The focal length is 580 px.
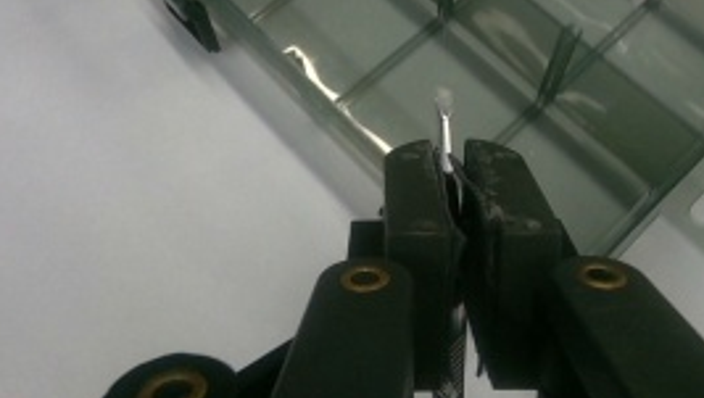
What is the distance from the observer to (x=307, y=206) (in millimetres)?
192

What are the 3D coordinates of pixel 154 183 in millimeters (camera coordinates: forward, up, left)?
(201, 5, 66)

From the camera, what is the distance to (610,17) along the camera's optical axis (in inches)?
7.91

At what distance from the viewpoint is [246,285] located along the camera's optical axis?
185mm

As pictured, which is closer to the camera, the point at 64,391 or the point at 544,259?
the point at 544,259

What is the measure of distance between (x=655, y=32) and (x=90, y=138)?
20.4 cm

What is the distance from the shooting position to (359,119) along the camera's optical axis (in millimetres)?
199

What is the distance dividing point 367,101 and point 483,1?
51 millimetres

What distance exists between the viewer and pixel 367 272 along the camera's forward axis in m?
0.075

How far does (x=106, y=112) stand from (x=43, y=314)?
0.072 meters

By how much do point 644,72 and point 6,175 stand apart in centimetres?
22.5

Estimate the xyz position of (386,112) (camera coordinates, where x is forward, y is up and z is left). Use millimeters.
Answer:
(199, 30, -12)

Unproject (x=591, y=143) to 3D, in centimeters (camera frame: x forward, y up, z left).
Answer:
(18.5, 1.9, -8.0)

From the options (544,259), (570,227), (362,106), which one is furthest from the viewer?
(362,106)

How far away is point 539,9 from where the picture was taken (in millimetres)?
162

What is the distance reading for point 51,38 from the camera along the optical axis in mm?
228

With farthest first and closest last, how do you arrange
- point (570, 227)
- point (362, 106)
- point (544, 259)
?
point (362, 106) → point (570, 227) → point (544, 259)

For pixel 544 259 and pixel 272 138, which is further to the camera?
pixel 272 138

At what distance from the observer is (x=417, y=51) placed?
20.6 cm

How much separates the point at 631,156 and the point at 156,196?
156mm

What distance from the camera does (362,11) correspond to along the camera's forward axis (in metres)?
0.214

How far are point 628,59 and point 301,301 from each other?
0.140 meters

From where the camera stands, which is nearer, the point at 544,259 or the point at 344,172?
the point at 544,259
